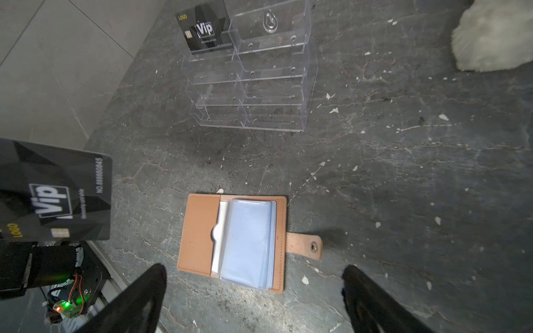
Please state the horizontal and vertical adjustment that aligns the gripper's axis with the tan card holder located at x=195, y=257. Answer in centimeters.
8.4 centimetres to the left and 14.1 centimetres down.
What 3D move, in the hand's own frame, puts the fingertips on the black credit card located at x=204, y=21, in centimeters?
6.8 centimetres to the left, 14.0 centimetres up and 26.0 centimetres forward.
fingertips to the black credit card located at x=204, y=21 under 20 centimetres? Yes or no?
No.
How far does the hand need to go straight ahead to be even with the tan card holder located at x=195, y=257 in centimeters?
Approx. 12.3 centimetres.
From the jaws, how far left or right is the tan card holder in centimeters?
8.4 centimetres to the left.
